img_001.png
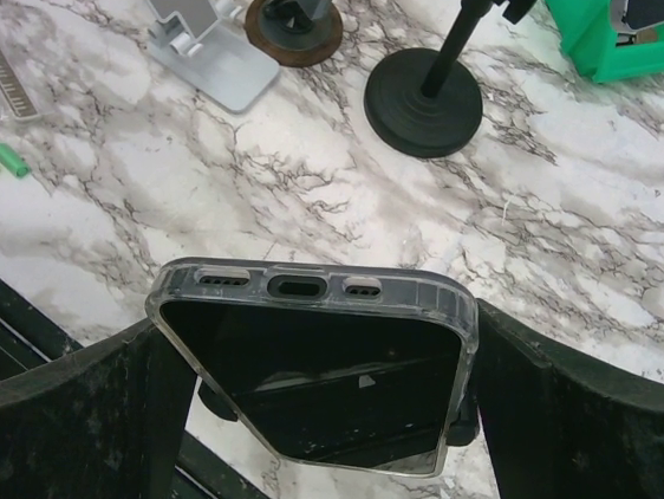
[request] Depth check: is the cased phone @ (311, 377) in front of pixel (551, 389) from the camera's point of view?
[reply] No
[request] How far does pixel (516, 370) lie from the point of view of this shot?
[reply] 9.9 cm
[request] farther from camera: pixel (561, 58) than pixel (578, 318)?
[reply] Yes
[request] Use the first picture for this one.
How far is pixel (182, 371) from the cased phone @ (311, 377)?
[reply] 3.7 cm
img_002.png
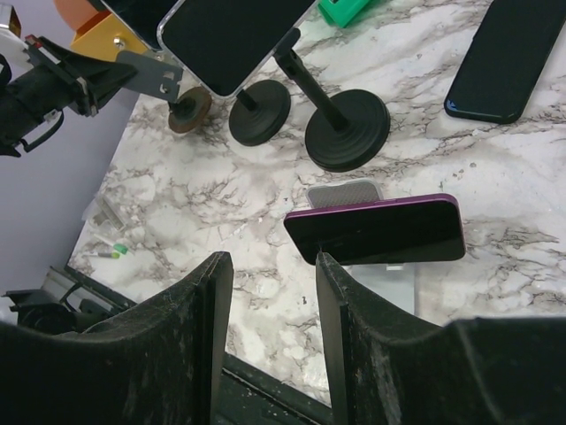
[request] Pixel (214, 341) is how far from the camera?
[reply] 11.1 cm
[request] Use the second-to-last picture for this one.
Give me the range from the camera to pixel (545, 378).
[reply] 8.4 cm
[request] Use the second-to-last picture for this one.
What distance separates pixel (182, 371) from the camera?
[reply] 13.1 cm
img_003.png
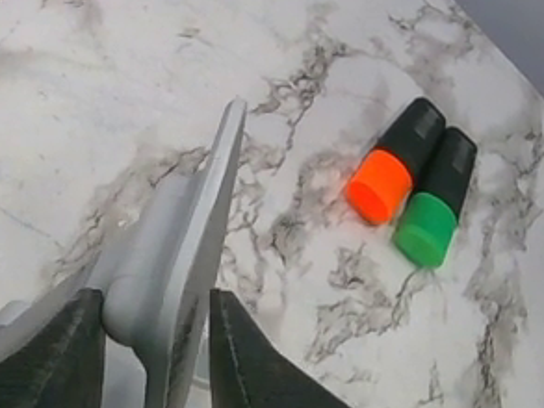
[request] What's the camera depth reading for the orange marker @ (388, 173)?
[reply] 36.3 cm
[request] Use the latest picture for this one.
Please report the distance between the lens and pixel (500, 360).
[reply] 37.0 cm
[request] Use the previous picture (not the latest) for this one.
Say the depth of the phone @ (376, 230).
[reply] 28.8 cm
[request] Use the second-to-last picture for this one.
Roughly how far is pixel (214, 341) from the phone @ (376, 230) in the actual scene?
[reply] 20.4 cm
